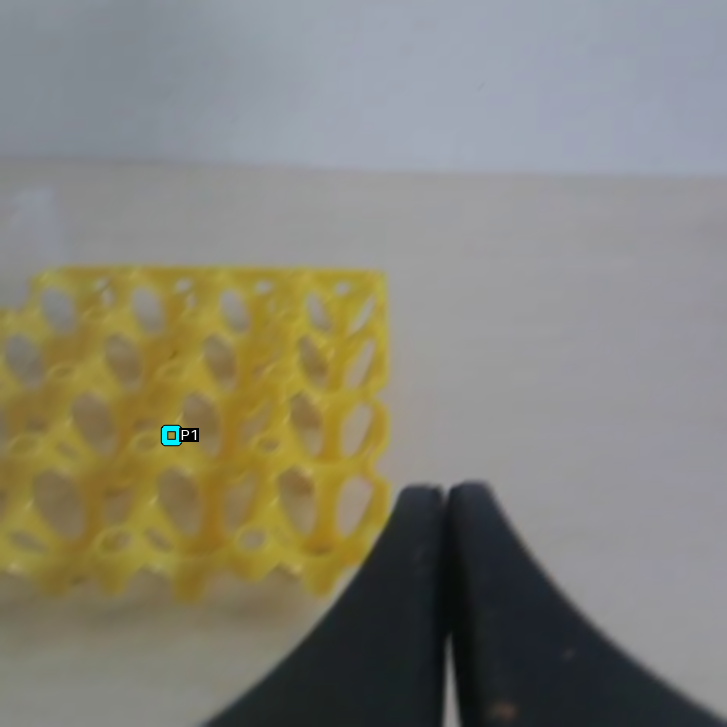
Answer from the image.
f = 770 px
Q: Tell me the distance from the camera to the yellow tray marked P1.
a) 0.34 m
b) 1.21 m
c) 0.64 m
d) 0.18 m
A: a)
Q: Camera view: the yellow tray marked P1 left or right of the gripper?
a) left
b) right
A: a)
